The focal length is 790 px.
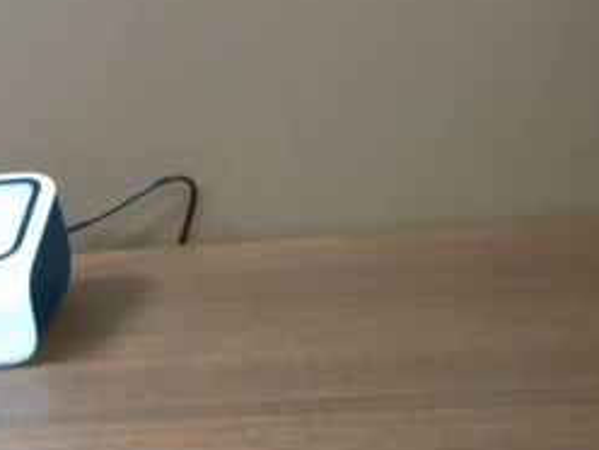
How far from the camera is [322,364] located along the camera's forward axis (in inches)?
18.23

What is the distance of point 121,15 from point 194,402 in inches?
11.62

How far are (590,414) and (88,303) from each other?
351 mm

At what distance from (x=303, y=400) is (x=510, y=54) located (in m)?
0.306

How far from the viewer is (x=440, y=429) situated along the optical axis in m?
0.395

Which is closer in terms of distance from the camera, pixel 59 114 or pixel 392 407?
pixel 392 407

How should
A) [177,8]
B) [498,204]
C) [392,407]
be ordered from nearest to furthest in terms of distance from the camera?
[392,407], [177,8], [498,204]

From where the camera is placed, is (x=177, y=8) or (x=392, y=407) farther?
(x=177, y=8)

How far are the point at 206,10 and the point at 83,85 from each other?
11.1cm

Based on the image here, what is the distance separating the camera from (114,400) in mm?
454

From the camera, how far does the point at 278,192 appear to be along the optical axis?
631mm

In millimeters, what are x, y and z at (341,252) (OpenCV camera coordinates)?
(33, 22, 598)

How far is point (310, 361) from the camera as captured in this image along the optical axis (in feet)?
1.534

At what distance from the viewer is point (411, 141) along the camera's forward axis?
23.89 inches

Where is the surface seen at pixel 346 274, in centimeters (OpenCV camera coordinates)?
(3.5, 3.6, 56.7)

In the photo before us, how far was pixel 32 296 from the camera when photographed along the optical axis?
494 millimetres

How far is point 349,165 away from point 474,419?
10.62 inches

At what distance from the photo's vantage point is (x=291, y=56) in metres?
0.586

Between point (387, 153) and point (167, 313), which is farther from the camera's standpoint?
point (387, 153)

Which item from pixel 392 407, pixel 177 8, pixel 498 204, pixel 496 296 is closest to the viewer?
pixel 392 407

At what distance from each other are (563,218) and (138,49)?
350 millimetres

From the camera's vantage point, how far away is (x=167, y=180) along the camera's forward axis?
0.633 metres

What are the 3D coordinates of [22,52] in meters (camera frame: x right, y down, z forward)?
(-0.203, -0.127, 0.598)
